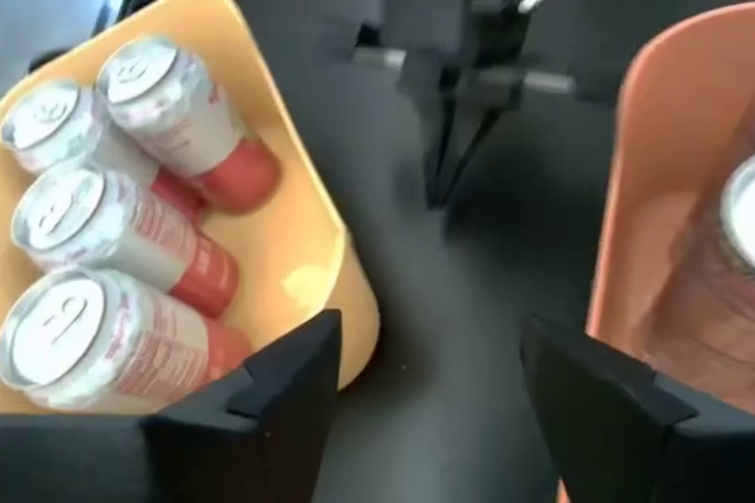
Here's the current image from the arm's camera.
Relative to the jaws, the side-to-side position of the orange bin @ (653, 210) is 14 centimetres to the right.
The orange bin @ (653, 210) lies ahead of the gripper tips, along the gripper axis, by 16 centimetres.
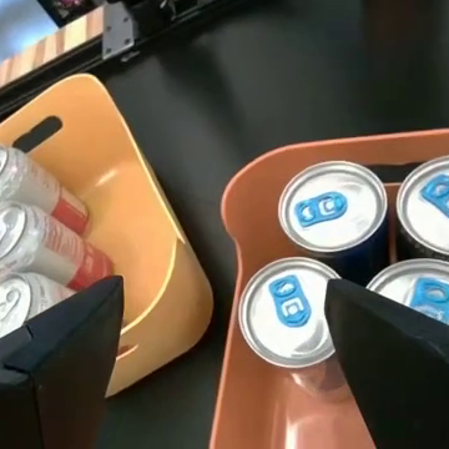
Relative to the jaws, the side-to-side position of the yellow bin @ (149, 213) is 5 centimetres to the left.
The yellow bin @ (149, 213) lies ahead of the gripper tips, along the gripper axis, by 30 centimetres.
